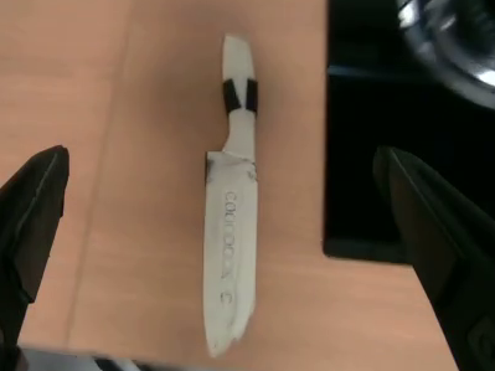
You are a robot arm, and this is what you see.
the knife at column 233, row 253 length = 27.9cm.
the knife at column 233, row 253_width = 4.4cm.
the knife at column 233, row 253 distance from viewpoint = 32.6cm.
